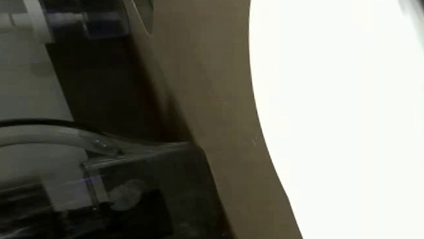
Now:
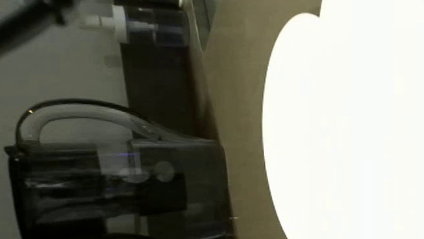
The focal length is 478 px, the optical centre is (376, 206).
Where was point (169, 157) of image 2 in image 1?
[138, 173]
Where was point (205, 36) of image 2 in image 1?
[149, 16]
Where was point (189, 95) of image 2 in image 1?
[144, 94]
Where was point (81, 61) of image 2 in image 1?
[1, 76]
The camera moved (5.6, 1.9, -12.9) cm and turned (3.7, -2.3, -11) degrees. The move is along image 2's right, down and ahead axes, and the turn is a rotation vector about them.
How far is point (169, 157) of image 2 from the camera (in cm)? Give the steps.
In image 1: (138, 173)
Lens distortion: small
Corrected for the turn = (138, 173) rotated by (-3.7, 2.3, 11) degrees = (170, 162)
Disparity in y = 162 - 157 = 5 px, too small to triangulate
Estimated depth: about 68.3 cm
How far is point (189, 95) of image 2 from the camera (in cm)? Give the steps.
In image 1: (144, 94)
Lens distortion: small
Corrected for the turn = (144, 94) rotated by (-3.7, 2.3, 11) degrees = (192, 89)
Disparity in y = 89 - 95 = -6 px, too small to triangulate
Estimated depth: about 88.5 cm
